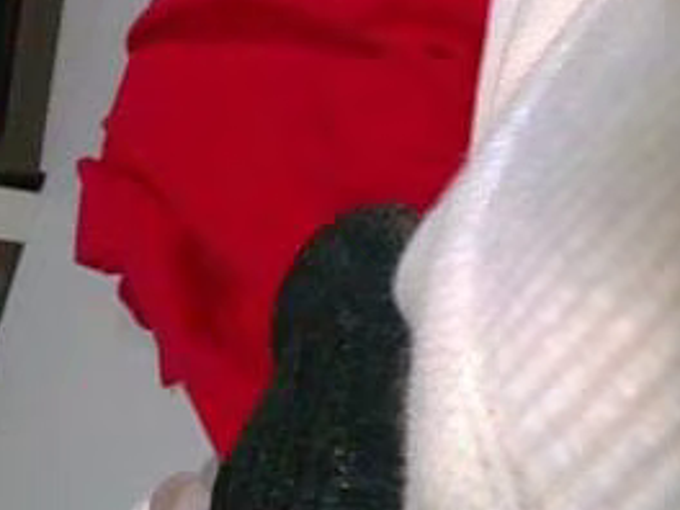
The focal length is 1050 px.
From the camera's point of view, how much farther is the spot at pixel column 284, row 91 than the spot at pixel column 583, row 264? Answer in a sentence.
It's 0.400 m deeper.

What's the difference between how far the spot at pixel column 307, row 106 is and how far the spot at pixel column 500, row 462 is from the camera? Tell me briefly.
By about 0.384 m.

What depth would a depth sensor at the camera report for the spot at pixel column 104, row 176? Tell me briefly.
0.552 m or so.

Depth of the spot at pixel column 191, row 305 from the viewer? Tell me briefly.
Around 0.495 m.

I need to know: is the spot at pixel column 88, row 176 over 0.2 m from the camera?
yes

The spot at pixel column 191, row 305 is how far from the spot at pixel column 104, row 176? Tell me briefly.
Around 0.102 m.

